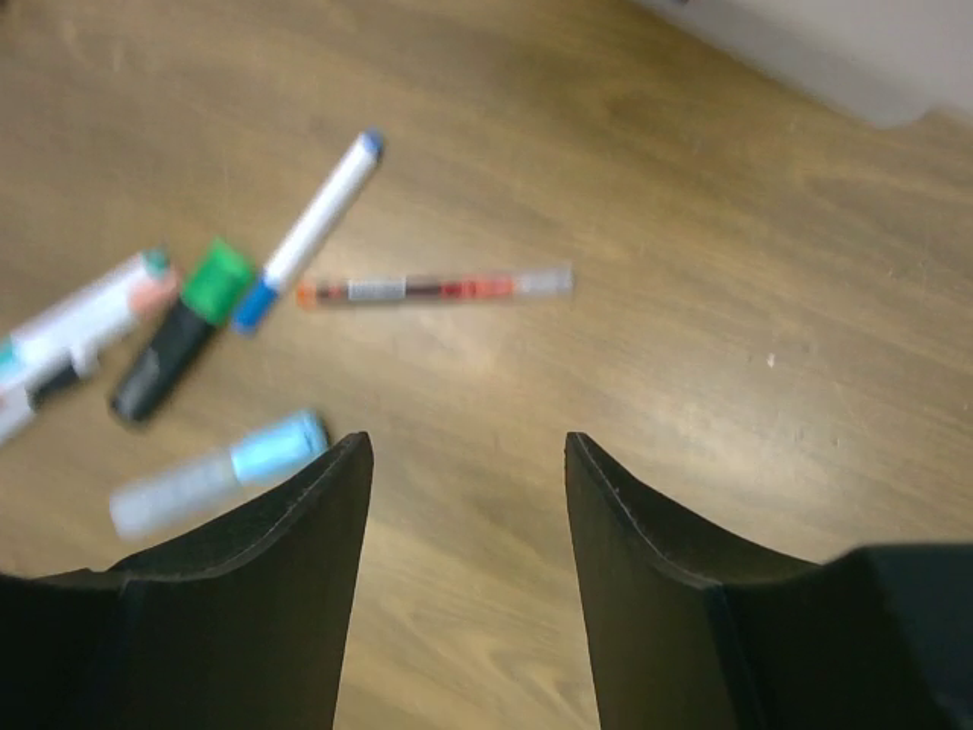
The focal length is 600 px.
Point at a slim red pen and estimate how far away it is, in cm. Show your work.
Location: (434, 288)
Endpoints: (297, 296), (573, 282)
Span in the image = sqrt((573 - 297)^2 + (296 - 282)^2) = 276 px
True span ≈ 14.3 cm
Depth = focal length * true span / span in the image = 600 * 14.3 / 276 = 31.1 cm
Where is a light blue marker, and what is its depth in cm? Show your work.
Location: (221, 473)
Endpoints: (113, 522), (325, 430)
Span in the image = sqrt((325 - 113)^2 + (522 - 430)^2) = 231 px
True span ≈ 12.2 cm
Depth = focal length * true span / span in the image = 600 * 12.2 / 231 = 31.7 cm
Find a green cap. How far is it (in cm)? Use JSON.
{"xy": [219, 280], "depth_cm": 30.5}
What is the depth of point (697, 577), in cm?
6.2
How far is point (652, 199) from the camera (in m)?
0.30
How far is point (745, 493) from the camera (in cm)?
29.2
